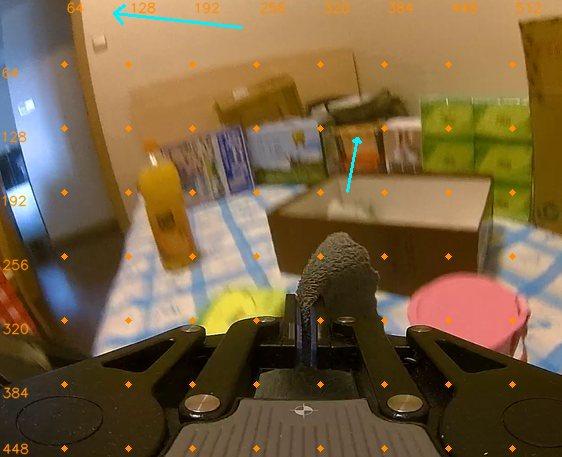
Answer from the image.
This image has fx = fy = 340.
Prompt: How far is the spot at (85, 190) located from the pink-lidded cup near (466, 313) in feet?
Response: About 10.3 feet.

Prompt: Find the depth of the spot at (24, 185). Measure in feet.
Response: About 8.4 feet.

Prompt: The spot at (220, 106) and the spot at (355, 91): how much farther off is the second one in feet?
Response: About 1.1 feet.

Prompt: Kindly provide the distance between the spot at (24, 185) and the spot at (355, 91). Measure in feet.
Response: About 9.6 feet.

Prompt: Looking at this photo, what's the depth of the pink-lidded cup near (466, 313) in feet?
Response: About 0.7 feet.

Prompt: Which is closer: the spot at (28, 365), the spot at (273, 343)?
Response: The spot at (273, 343).

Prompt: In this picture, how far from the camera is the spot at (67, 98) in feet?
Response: About 8.0 feet.

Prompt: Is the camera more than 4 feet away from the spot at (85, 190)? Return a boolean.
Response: True

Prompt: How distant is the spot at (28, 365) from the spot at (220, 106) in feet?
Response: About 5.5 feet.

